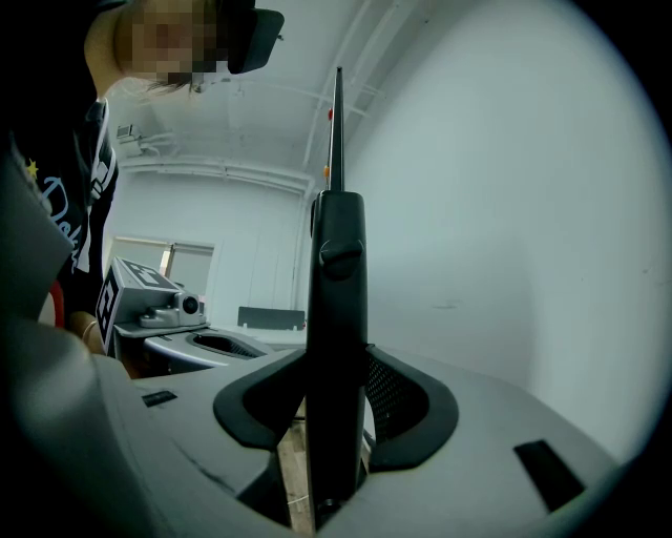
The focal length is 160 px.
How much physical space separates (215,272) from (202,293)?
1.165ft

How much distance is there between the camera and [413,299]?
78.5 cm

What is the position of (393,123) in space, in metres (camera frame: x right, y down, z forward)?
(0.480, -1.241, 1.045)

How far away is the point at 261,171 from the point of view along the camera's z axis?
1.947 meters

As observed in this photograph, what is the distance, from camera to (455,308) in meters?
0.560

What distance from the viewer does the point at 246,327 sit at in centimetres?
166.7

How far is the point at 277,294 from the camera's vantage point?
6.498ft

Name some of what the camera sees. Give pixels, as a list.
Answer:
- dark stand post (338,293)

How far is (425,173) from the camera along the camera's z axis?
30.09 inches

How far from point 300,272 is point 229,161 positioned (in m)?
1.870

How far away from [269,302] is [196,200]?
6.218 ft

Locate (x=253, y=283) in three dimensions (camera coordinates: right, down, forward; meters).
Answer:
(-1.088, 0.207, 1.907)

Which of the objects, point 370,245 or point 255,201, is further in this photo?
point 255,201

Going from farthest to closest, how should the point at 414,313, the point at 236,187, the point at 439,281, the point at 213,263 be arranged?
the point at 236,187 → the point at 213,263 → the point at 414,313 → the point at 439,281

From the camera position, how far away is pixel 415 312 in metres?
0.758

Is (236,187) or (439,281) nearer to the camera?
(439,281)

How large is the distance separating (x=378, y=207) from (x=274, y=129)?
2.198 m

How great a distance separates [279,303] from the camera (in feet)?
6.451
